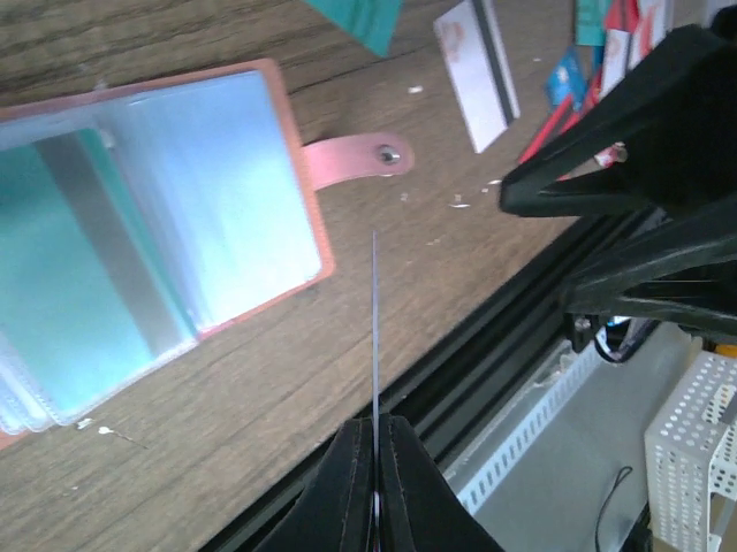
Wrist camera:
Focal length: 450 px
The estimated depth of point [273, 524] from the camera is 25 cm.
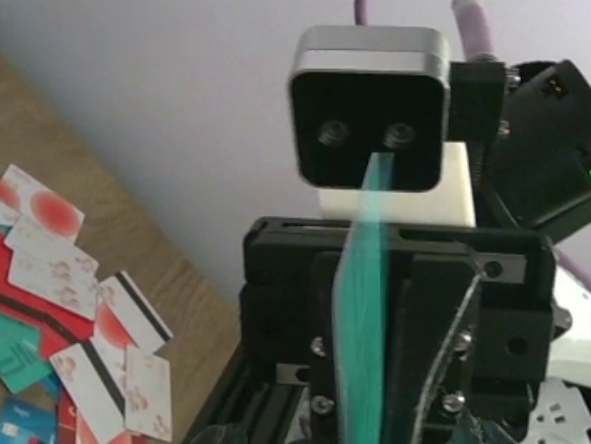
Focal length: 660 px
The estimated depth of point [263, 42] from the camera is 73 cm.
